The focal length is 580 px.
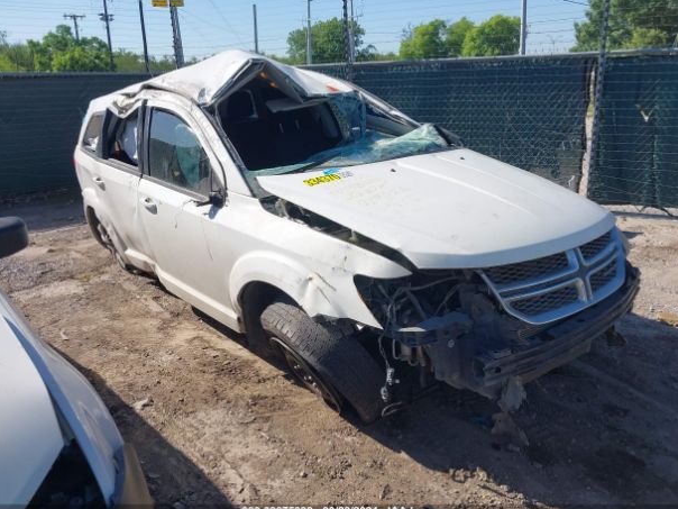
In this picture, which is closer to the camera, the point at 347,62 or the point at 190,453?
the point at 190,453

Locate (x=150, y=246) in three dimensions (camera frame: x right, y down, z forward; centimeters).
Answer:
(-147, -6, 449)

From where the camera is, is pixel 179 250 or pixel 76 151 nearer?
pixel 179 250

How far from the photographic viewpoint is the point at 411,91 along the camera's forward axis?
28.2ft

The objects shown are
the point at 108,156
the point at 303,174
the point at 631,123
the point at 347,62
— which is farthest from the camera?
the point at 347,62

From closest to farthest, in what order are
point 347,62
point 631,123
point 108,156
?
1. point 108,156
2. point 631,123
3. point 347,62

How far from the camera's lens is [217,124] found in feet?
12.5

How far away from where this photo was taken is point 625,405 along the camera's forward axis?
3.47m

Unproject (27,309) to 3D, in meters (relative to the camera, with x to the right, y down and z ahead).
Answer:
(-2.81, 0.49, 5.20)

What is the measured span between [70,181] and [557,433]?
982cm

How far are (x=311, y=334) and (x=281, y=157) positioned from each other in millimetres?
2049

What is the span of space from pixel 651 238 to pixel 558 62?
2519mm

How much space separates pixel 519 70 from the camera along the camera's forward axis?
7.58 metres

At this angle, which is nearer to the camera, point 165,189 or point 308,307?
point 308,307

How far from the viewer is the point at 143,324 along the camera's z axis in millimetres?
4798

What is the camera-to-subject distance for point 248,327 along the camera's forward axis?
12.0 feet

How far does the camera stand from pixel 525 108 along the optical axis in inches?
303

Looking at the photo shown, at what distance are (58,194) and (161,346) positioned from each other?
7.12 m

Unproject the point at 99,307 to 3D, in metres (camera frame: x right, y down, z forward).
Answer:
(-2.16, 0.48, 5.20)

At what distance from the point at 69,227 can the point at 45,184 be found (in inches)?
109

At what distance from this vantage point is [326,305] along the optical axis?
2926 millimetres

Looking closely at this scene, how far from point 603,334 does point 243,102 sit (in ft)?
10.7

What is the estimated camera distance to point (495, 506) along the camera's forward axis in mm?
2755
